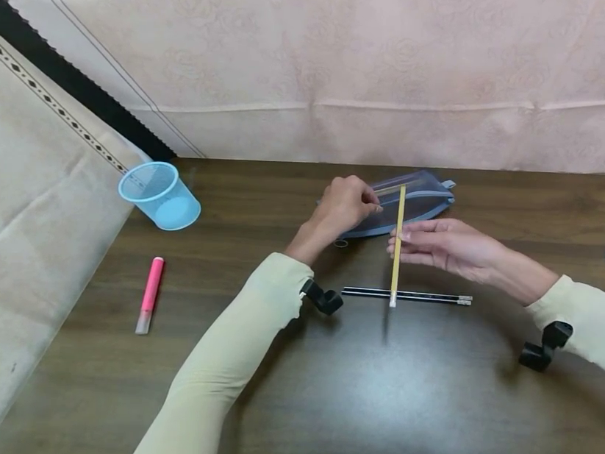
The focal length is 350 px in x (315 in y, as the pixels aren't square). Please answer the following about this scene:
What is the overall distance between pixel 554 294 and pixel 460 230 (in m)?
0.12

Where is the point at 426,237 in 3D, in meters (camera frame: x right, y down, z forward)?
(0.149, 0.014, 0.403)

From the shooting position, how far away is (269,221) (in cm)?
62.3

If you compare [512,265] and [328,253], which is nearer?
[512,265]

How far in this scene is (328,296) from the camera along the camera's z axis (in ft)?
1.42

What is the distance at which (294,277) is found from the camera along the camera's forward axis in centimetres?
41.6

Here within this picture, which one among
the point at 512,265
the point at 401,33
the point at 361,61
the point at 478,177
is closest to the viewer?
the point at 512,265

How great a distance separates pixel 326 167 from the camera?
69.6 cm

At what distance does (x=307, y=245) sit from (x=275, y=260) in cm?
4.2

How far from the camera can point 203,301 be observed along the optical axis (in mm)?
553

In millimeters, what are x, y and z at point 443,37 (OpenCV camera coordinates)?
(169, -254, 399)

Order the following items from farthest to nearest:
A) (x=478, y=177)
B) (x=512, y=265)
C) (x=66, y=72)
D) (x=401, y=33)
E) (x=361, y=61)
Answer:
(x=478, y=177)
(x=66, y=72)
(x=361, y=61)
(x=401, y=33)
(x=512, y=265)

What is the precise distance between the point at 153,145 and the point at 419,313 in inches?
24.06

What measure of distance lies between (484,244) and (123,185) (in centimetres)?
55.9

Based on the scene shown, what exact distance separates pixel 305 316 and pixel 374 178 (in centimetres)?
34.1

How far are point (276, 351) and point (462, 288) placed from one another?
0.28m

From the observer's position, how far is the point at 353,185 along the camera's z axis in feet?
1.54

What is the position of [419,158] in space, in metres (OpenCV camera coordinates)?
(0.218, -0.142, 0.625)

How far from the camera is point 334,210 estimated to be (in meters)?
0.45

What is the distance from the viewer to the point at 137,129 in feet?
2.24

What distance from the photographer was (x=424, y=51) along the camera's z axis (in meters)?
0.42

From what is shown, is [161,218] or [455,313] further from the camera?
[161,218]

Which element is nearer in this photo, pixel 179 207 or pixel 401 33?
pixel 401 33
